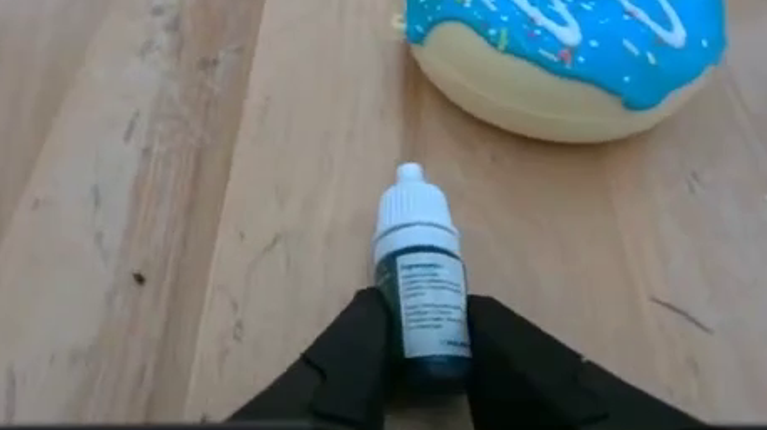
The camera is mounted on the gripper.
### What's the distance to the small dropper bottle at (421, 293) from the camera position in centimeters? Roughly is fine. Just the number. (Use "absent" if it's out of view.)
10

